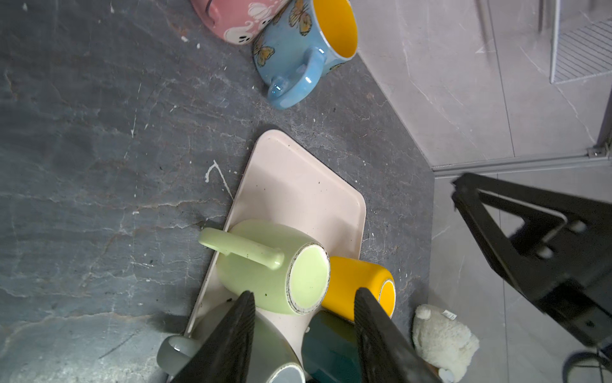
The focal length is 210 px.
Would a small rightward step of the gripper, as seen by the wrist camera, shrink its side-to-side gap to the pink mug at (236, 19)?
no

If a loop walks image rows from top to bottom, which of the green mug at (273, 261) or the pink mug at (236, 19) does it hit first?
the pink mug

